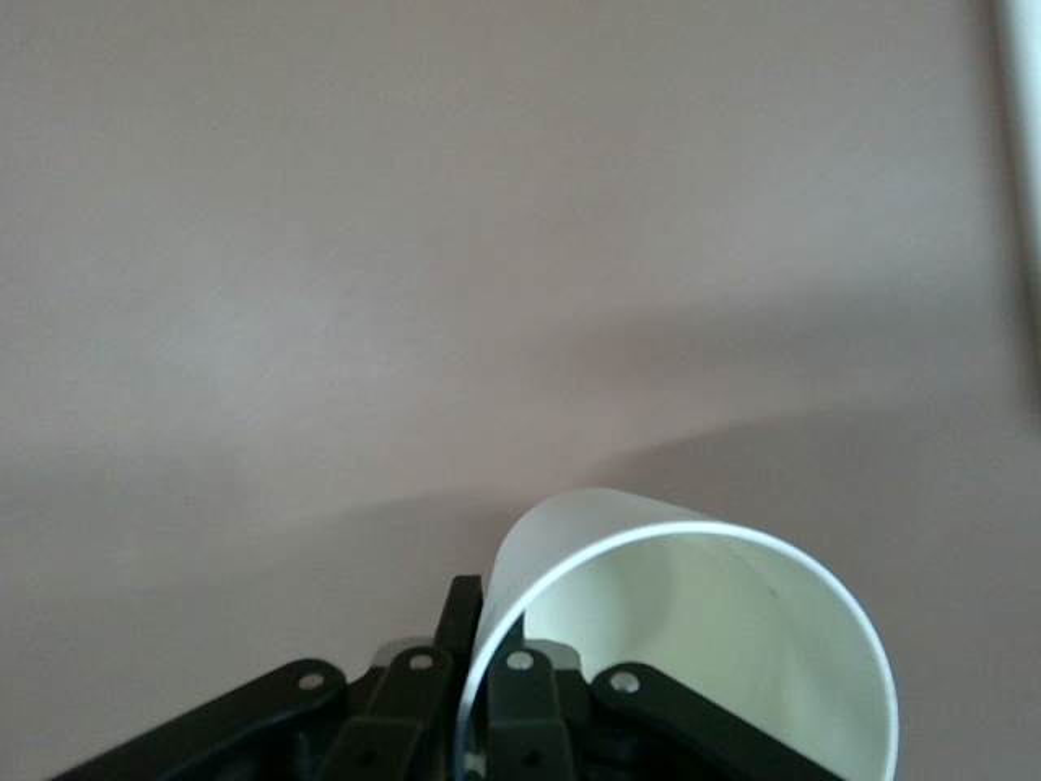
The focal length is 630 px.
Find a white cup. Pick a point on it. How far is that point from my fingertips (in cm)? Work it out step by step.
Where the fingertips would meet: at (486, 636), depth ≈ 16.4 cm
White cup: at (620, 576), depth ≈ 22.9 cm
Ahead = object depth - fingertip depth = 22.9 - 16.4 = 6.5 cm
Right of the fingertips ≈ 4.5 cm
Down from the fingertips ≈ 0.3 cm
Distance = sqrt(ahead^2 + right^2 + down^2) = sqrt(6.5^2 + 4.5^2 + 0.3^2) = 7.9 cm
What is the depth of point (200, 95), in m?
0.247
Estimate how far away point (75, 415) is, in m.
0.257
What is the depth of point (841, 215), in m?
0.252
